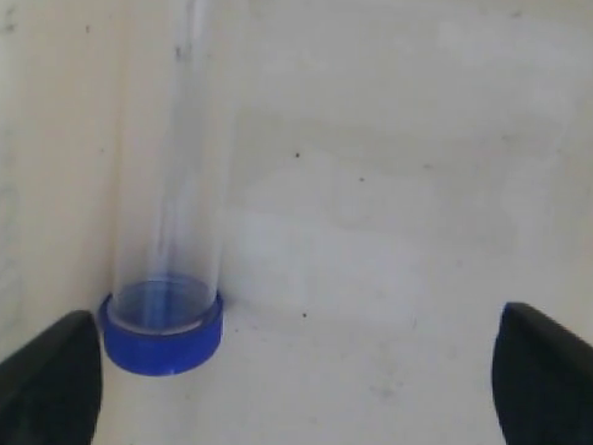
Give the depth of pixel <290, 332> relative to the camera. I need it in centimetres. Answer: I'd estimate 19.3 centimetres.
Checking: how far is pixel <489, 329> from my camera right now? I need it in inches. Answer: Maybe 7.2 inches.
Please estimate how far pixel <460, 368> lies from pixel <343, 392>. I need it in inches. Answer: About 1.5 inches, straight-line.
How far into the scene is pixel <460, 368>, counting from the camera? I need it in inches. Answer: It's roughly 7.4 inches from the lens.
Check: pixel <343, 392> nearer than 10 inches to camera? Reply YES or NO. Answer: YES
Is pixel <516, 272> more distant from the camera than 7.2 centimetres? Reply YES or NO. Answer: YES
